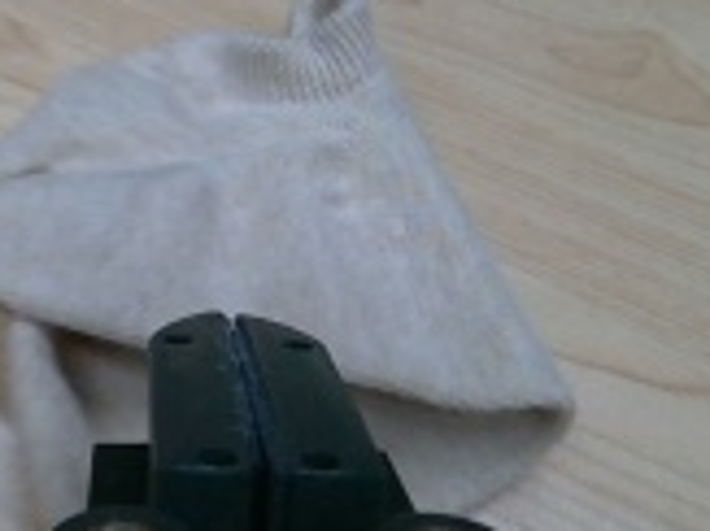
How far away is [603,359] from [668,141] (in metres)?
0.06

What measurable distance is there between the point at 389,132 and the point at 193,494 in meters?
0.09

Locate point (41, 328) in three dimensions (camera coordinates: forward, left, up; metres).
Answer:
(0.131, 0.045, -0.009)

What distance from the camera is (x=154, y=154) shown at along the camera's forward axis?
14.8cm

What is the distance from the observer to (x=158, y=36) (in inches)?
7.63

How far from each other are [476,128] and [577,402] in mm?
60

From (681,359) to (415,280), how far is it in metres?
0.07

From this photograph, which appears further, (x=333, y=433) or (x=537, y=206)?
(x=537, y=206)

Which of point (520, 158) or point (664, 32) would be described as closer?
point (520, 158)

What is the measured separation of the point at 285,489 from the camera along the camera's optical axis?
74 mm

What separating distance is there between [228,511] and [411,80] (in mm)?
141

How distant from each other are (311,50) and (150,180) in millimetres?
47

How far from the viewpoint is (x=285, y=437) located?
8.0 centimetres

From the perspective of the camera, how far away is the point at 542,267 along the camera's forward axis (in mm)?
181

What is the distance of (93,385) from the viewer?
13.5 centimetres

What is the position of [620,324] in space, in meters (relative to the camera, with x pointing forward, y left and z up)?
(0.178, -0.045, -0.011)

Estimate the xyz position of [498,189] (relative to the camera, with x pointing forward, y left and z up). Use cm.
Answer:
(19.0, -2.6, 1.4)

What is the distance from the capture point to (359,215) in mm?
136

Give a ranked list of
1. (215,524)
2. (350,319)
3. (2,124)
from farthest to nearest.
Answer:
(2,124)
(350,319)
(215,524)

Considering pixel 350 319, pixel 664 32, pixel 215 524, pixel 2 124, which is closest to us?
pixel 215 524

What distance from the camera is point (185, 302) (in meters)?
0.13

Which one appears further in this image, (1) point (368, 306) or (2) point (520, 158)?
(2) point (520, 158)

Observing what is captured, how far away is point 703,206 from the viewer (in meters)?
0.20
